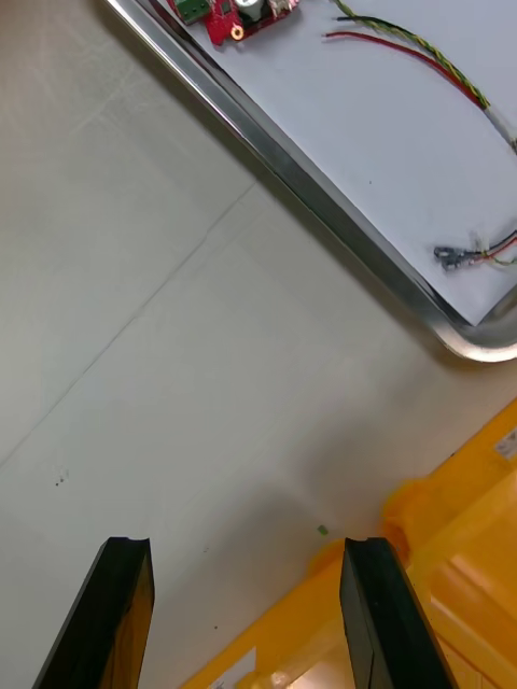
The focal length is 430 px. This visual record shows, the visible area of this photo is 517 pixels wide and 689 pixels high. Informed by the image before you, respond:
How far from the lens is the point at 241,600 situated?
11.87 inches

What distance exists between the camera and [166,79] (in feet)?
0.785

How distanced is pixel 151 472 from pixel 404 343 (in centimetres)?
18.4

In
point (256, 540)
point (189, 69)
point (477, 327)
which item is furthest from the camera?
point (256, 540)

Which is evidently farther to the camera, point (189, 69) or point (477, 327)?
point (477, 327)

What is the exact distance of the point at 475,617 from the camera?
0.245 meters

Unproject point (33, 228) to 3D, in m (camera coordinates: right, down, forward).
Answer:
(-0.130, -0.070, 0.254)

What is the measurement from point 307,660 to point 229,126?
0.999 feet

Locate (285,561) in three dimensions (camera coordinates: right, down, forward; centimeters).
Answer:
(2.6, 15.2, 29.5)

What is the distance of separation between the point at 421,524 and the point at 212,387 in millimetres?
147

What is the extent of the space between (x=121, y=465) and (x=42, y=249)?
0.482ft

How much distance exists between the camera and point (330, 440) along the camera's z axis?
0.910 feet

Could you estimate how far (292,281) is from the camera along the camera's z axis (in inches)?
10.22

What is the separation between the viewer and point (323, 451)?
27.9cm

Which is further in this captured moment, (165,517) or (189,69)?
(165,517)

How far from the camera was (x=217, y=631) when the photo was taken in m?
0.308

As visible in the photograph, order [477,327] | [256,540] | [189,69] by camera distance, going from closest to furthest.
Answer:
[189,69], [477,327], [256,540]

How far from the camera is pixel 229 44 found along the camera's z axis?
0.772 feet

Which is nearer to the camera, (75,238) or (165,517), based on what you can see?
(75,238)

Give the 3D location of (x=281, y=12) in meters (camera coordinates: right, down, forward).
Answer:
(0.017, -0.178, 0.225)

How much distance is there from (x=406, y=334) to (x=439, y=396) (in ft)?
0.155

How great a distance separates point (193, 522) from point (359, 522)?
11.3 cm

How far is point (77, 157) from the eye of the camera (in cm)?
24.8
